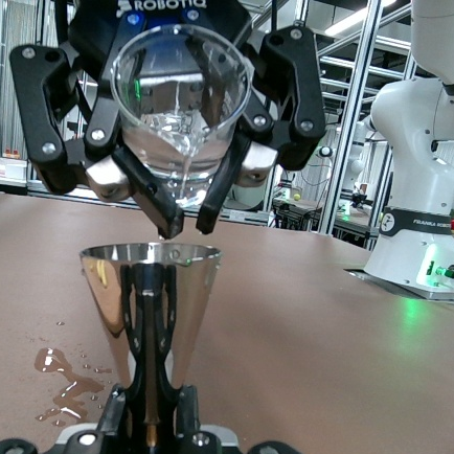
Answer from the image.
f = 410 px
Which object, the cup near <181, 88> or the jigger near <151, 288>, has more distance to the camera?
Looks like the cup.
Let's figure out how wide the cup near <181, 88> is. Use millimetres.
Something like 62 mm.
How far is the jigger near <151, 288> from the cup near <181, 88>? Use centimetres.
Somewhere around 12.4 cm.
